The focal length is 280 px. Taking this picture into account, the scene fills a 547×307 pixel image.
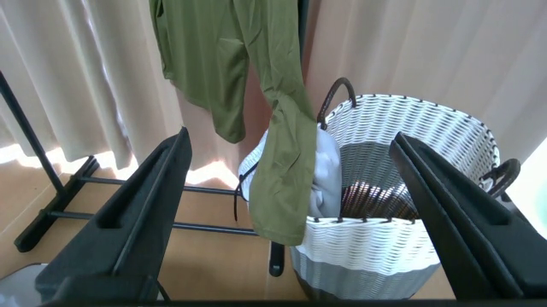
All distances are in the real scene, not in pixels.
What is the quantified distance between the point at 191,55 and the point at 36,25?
0.442 m

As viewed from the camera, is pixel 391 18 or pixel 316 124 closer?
pixel 316 124

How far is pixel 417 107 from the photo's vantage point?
654 mm

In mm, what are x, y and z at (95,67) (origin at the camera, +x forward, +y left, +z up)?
(792, 512, 253)

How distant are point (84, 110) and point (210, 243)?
0.581 metres

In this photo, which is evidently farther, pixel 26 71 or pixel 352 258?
pixel 26 71

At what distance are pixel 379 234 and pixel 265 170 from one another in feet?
0.609

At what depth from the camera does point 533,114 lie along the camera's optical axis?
0.760 m

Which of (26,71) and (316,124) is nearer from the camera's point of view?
(316,124)

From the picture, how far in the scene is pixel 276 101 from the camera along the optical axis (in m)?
0.422

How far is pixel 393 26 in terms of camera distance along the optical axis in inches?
28.28

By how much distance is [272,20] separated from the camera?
0.345 m

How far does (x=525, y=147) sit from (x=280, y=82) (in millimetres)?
848

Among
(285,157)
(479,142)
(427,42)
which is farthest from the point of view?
(427,42)

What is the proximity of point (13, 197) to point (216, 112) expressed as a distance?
78.0 centimetres

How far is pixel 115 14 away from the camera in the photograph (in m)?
0.701

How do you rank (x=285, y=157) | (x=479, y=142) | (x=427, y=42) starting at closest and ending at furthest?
(x=285, y=157)
(x=479, y=142)
(x=427, y=42)

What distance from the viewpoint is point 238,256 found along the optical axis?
783 mm

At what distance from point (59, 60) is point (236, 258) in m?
0.738

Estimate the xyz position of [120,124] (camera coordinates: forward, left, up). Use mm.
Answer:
(935, 514, 106)

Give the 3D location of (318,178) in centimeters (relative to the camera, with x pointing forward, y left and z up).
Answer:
(45.8, -7.4, -3.8)

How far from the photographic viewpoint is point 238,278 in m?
0.740

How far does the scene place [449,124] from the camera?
0.644m
